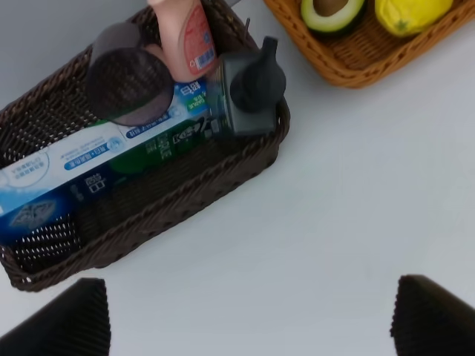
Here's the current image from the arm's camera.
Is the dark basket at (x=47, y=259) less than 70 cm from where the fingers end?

Yes

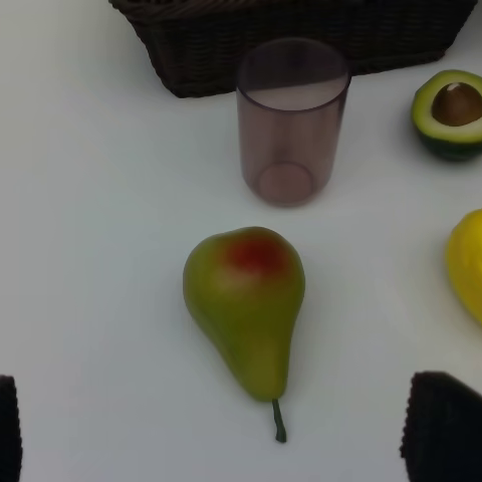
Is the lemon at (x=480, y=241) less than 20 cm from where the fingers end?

No

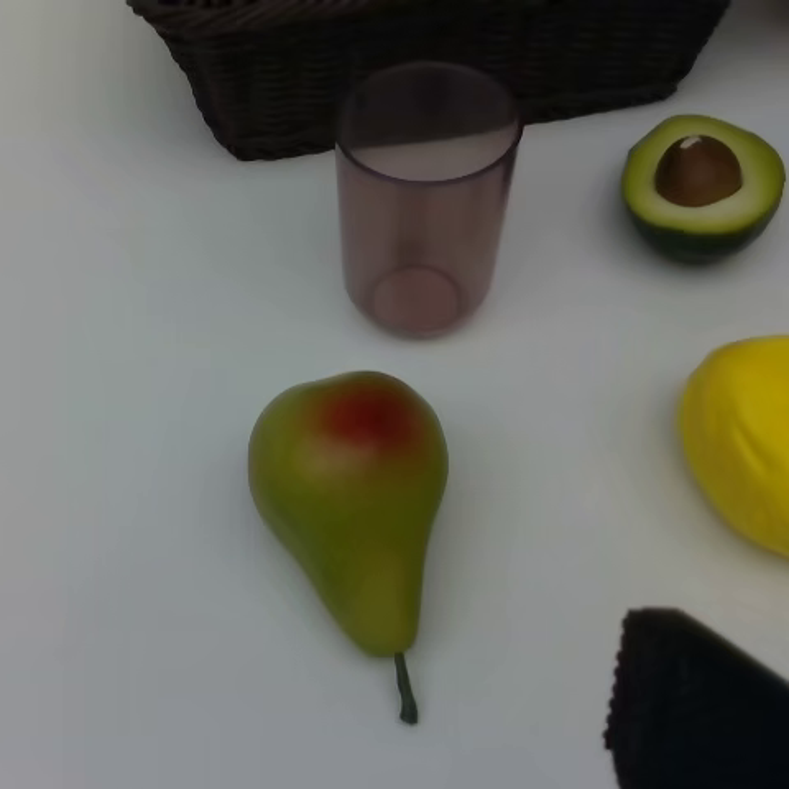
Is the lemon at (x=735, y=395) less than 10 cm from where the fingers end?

No

